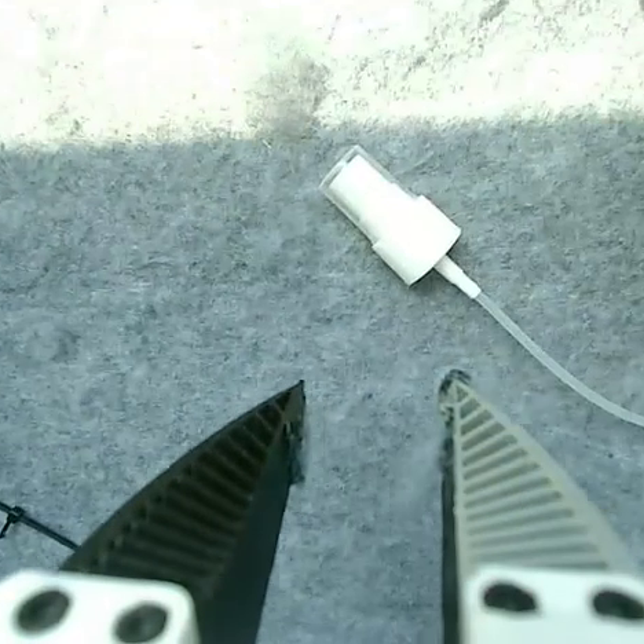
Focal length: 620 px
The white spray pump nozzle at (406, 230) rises 2.1 centimetres from the floor.
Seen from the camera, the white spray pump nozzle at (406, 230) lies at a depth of 17.8 centimetres.
